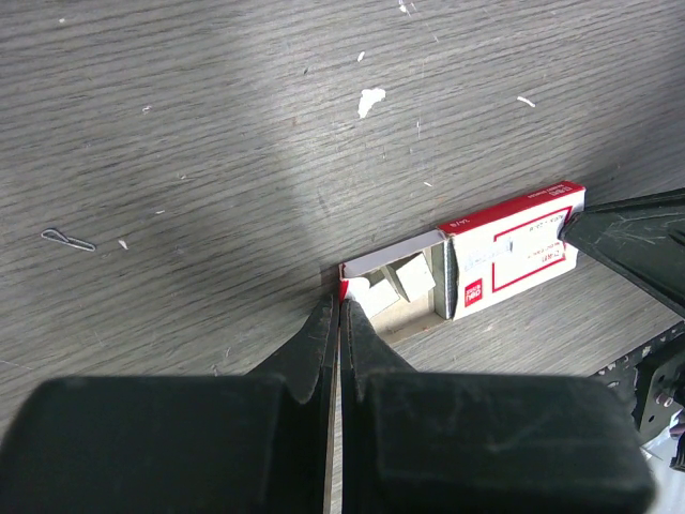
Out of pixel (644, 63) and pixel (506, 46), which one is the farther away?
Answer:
Pixel (644, 63).
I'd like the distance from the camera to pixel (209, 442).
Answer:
3.1 centimetres.
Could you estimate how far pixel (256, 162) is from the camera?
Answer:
12.1 centimetres.
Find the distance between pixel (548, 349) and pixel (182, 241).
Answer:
19.5 centimetres.
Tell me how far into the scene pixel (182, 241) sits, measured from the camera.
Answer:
12.1 centimetres.
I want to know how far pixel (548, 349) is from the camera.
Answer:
22.4 centimetres.
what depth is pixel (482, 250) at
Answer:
15.7 centimetres.
